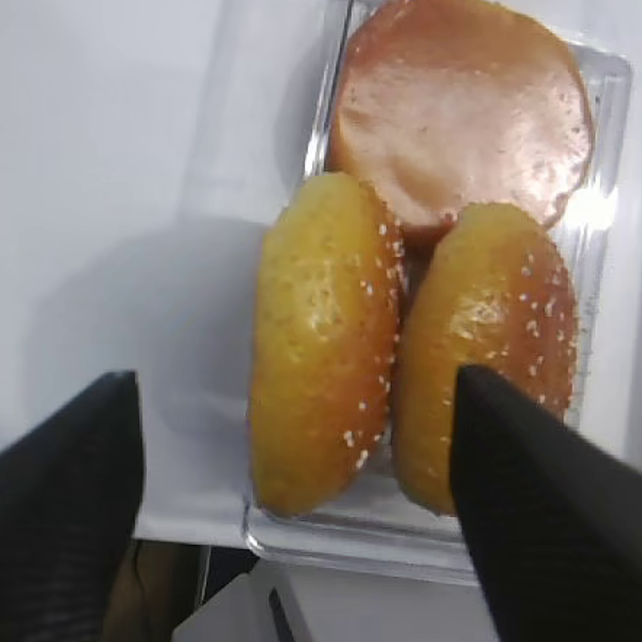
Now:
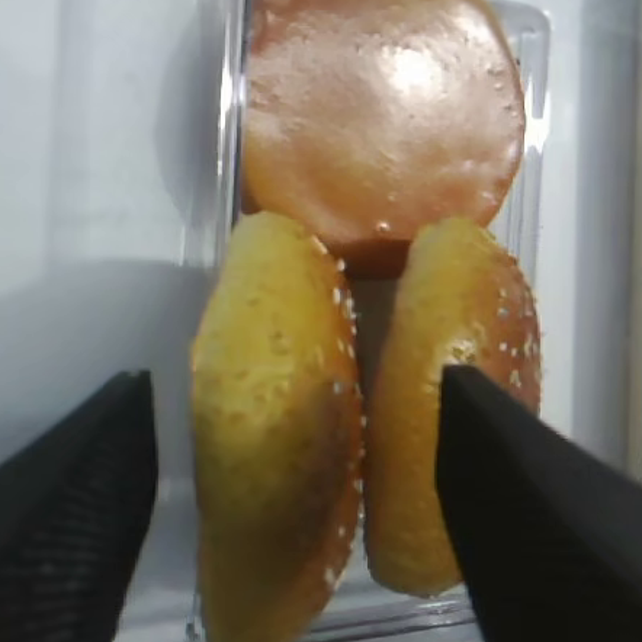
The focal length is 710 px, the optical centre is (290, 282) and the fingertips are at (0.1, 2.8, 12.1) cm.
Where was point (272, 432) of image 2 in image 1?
[311, 302]
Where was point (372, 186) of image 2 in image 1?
[444, 181]
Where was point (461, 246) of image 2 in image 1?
[501, 218]
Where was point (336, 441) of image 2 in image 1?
[365, 329]
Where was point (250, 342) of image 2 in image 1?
[305, 238]
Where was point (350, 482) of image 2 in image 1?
[376, 374]
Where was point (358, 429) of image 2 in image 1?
[390, 340]
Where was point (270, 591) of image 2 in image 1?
[299, 430]
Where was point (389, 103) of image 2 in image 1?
[467, 116]
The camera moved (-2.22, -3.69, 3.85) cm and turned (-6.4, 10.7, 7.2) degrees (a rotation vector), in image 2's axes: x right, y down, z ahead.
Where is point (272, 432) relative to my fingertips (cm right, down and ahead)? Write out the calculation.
In image 1: (311, 302)
Lens distortion: small
Corrected for the turn = (311, 302) rotated by (6.4, -10.7, -7.2) degrees = (175, 228)
Shift in y = 228 − 432 = -204 px
Pixels from centre = 228 − 282 = -54 px
Depth = (focal length × move down − pixels from centre × move ahead) ÷ shift = (710 × (-3.69) − (-54) × 3.85) ÷ (-204) = (-2619.9 − (-207.9)) ÷ (-204) = -2412 ÷ (-204) = 11.8 cm
Right of the camera = (x − centre x) × depth ÷ focal length = (272 − 290) × 11.8 ÷ 710 = -0.3 cm
Down from the camera = (y − centre y) × depth ÷ focal length = (432 − 282) × 11.8 ÷ 710 = 2.5 cm
Offset = (right, down, depth) − fingertips = (-0.3, 2.5, 11.8) − (0.1, 2.8, 12.1) = (-0.4, -0.3, -0.3) cm
Between the fingers? yes
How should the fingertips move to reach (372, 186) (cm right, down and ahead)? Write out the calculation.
In image 1: (444, 181)
Lens distortion: small
Corrected for the turn = (444, 181) rotated by (6.4, -10.7, -7.2) degrees = (292, 91)
Shift in y = 91 − 186 = -95 px
Pixels from centre = 91 − 282 = -191 px
Depth = (focal length × move down − pixels from centre × move ahead) ÷ shift = (710 × (-3.69) − (-191) × 3.85) ÷ (-95) = (-2619.9 − (-735.35)) ÷ (-95) = -1884.55 ÷ (-95) = 19.8 cm
Right of the camera = (x − centre x) × depth ÷ focal length = (372 − 290) × 19.8 ÷ 710 = 2.3 cm
Down from the camera = (y − centre y) × depth ÷ focal length = (186 − 282) × 19.8 ÷ 710 = -2.7 cm
Offset = (right, down, depth) − fingertips = (2.3, -2.7, 19.8) − (0.1, 2.8, 12.1) = (2.2, -5.5, 7.7) cm
Between the fingers? no
